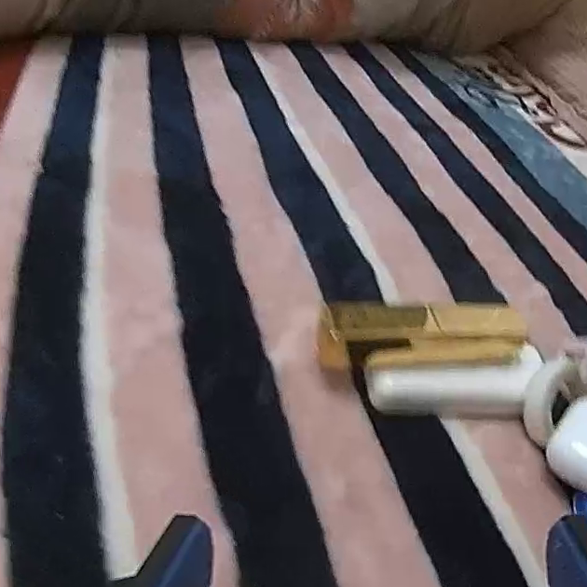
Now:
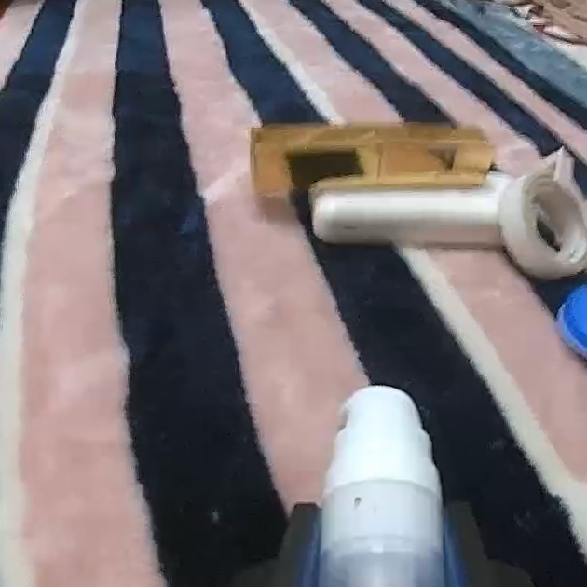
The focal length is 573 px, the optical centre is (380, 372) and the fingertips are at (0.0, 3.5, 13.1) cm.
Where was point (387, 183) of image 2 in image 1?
[433, 359]
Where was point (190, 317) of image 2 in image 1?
[280, 499]
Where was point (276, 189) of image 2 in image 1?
[336, 361]
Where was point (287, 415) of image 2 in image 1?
[367, 585]
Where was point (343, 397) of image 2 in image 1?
[408, 568]
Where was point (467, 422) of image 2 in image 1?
out of view
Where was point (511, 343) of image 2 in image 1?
[531, 518]
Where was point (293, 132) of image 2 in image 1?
[356, 315]
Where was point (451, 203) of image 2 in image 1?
[487, 381]
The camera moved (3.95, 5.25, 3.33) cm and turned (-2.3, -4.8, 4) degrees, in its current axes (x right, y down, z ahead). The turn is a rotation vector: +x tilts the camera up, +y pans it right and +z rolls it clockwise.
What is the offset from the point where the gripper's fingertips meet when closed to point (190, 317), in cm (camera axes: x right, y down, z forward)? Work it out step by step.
Match in image 1: (280, 499)
Lens distortion: small
Without the rotation = (280, 499) rotated by (2.3, 4.8, -4) degrees = (338, 479)
Shift in y = 479 - 317 = 162 px
Pixels from centre = 479 - 372 = 107 px
Depth = (focal length * move down - pixels from centre * move ahead) / shift = (573 * 5.25 - 107 * 3.33) / 162 = (3008.25 - 356.31) / 162 = 2651.94 / 162 = 16.4 cm
Right of the camera ~ -5.7 cm
Down from the camera ~ -1.6 cm
From the fingertips = (right, down, depth) - fingertips = (-5.7, -1.6, 16.4) - (0.0, 3.5, 13.1) = (-5.7, -5.1, 3.3) cm
Is that point where the fingertips would close? no
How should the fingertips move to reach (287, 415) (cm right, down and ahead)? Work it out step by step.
Match in image 1: (367, 585)
Lens distortion: too large to triangulate
Estimated depth ~ 14.4 cm
Right of the camera = (x - centre x) * depth / focal length = (287 - 380) * 14.4 / 573 = -2.3 cm
Down from the camera = (y - centre y) * depth / focal length = (415 - 372) * 14.4 / 573 = 1.1 cm
From the fingertips = (right, down, depth) - fingertips = (-2.3, 1.1, 14.4) - (0.0, 3.5, 13.1) = (-2.3, -2.4, 1.3) cm
Is that point where the fingertips would close? no
